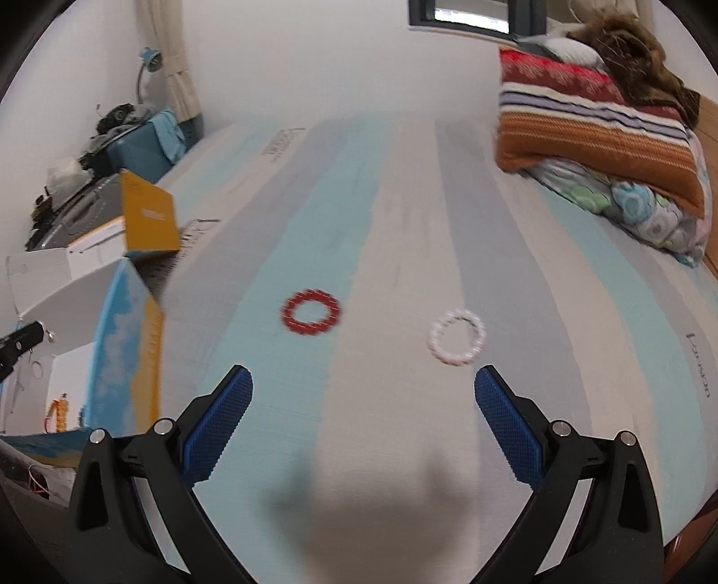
Query: How far into the scene is point (450, 95), counting from the camera? Give it in cm.
Result: 83.9 centimetres
Query: Looking at this photo, what's the depth of point (569, 164)? Give it in cm.
Result: 53.2 centimetres
Query: Let me check the distance from point (530, 152) to point (179, 340). Give it in cm.
Result: 88.1 centimetres
Query: how far is it point (299, 341) to point (450, 95)
Give it in cm.
Result: 105.7 centimetres
